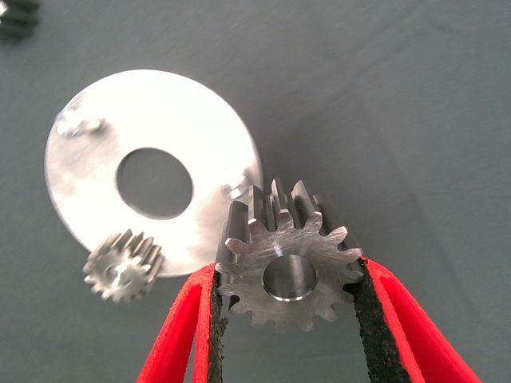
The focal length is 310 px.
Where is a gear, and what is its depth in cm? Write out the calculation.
Pixel: (283, 263)
Opposite edges: (231, 208), (334, 319)
Size in the image = √((334 - 231)² + (319 - 208)²) = 151 px
Physical size ≈ 4.5 cm
Depth = focal length × physical size / size in the image = 310 × 4.5 / 151 = 9.2 cm
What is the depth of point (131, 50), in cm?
17.6
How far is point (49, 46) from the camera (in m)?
0.17
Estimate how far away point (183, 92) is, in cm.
17.9
